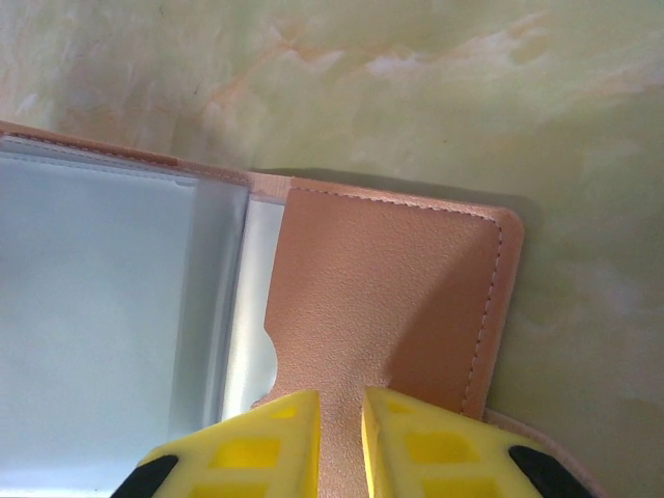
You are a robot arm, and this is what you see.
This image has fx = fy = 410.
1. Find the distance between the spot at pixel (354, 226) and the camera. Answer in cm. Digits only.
9.8
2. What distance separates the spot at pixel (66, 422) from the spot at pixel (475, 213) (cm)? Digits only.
12.3
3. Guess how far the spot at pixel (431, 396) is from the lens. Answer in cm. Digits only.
8.7
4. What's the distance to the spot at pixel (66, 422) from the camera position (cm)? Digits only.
11.3
